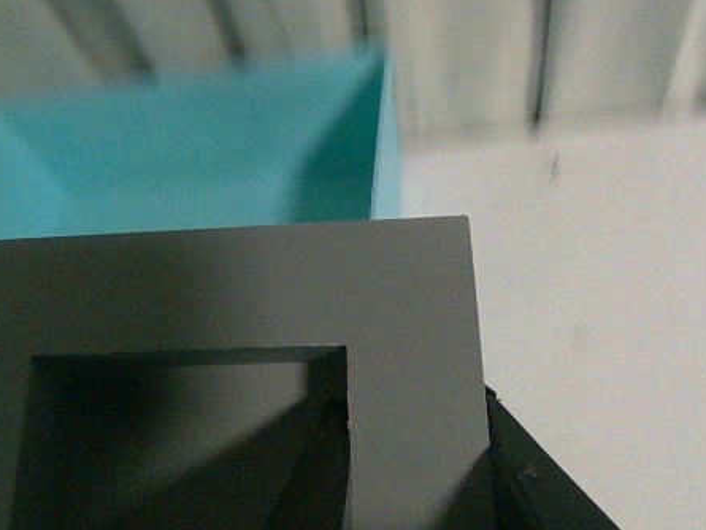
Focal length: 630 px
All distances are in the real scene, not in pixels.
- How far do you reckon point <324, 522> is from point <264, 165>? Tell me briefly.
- That's roughly 39 centimeters.
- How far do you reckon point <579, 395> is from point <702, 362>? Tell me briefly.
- That's roughly 6 centimeters.
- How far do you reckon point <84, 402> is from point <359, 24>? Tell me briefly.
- That's roughly 35 centimeters.
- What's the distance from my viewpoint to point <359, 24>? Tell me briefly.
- Point <359, 24> sits about 41 centimeters away.
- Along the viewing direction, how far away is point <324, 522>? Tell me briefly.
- It's about 7 centimeters away.
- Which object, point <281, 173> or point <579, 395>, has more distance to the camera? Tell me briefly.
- Point <281, 173>.
